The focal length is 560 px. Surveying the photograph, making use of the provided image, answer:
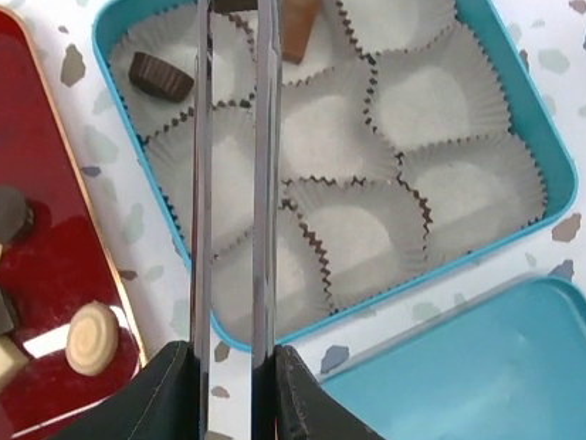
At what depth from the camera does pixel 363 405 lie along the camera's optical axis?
0.295 meters

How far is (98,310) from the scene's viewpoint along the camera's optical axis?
11.21 inches

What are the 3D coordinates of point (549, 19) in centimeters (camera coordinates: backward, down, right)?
(-33.8, -11.6, 14.9)

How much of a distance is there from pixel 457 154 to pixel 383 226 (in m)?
0.056

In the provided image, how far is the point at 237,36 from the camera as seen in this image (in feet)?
0.992

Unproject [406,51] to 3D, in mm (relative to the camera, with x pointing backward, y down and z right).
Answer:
(-311, -91, 61)

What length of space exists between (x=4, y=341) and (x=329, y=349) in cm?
17.5

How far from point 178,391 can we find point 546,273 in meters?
0.261

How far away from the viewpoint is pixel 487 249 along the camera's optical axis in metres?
0.255

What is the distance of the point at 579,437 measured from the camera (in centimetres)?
29.7

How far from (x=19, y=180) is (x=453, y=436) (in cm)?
27.9

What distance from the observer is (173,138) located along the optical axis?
28.9 centimetres

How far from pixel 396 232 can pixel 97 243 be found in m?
0.164

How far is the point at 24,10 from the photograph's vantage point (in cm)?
32.5

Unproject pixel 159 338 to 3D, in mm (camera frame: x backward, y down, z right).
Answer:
(-297, 65, -73)

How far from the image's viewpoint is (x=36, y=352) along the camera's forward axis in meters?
0.290

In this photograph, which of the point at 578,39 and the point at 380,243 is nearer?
the point at 380,243

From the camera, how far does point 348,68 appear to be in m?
0.302

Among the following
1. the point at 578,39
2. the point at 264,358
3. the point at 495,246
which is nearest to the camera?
the point at 264,358

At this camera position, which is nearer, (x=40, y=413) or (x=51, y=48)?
(x=40, y=413)

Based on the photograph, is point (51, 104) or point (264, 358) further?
point (51, 104)

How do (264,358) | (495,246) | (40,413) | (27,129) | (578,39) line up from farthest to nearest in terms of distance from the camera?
(578,39) > (27,129) > (40,413) > (495,246) > (264,358)

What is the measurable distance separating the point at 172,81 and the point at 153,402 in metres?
0.233
